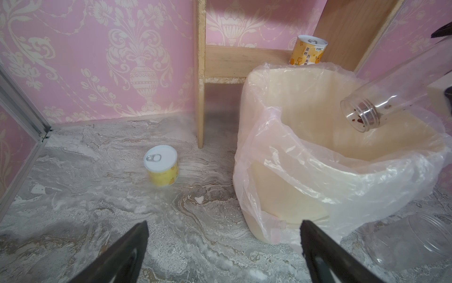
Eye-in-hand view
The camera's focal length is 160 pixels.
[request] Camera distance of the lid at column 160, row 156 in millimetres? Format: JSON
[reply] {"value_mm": 375}
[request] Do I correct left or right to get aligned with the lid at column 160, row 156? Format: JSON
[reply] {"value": "left"}
